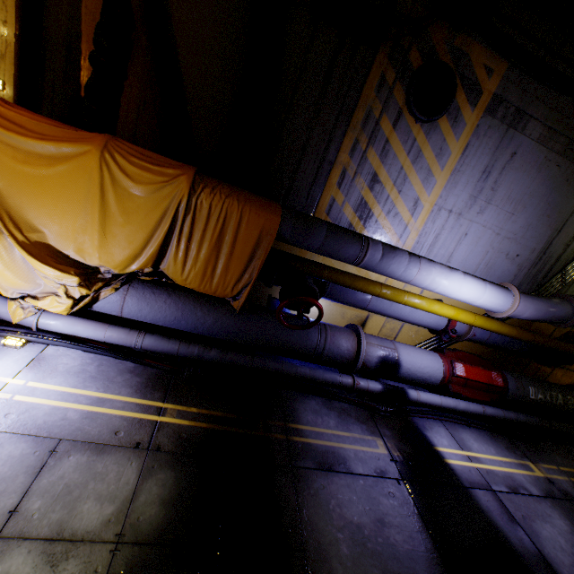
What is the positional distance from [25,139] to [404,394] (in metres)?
6.09

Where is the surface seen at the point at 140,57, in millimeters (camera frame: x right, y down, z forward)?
(-2010, -3141, 3934)

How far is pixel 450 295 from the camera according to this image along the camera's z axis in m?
4.79

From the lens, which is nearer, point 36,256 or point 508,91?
point 36,256

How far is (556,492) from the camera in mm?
4371

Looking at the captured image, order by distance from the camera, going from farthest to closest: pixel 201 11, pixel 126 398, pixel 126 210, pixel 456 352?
pixel 456 352 → pixel 201 11 → pixel 126 210 → pixel 126 398

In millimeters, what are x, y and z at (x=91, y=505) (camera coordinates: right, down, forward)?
(-1536, 1712, 2250)

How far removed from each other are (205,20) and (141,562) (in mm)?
5862

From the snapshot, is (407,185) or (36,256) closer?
(36,256)

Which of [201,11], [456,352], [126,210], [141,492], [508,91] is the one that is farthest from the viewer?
[456,352]

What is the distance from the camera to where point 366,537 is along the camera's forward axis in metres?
2.77

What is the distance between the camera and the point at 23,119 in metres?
3.08

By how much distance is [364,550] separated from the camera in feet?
8.75

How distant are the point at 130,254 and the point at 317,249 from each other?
249 cm

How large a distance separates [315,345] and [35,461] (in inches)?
137

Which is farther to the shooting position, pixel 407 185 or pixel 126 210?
pixel 407 185

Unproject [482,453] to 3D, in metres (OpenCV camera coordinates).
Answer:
(3.12, 2.66, 4.59)

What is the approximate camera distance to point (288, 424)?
370 centimetres

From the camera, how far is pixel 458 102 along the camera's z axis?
185 inches

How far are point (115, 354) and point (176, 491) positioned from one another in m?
1.87

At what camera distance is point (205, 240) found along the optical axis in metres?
3.82

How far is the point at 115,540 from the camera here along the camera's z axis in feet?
6.95

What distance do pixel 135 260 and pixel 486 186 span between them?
6095 millimetres
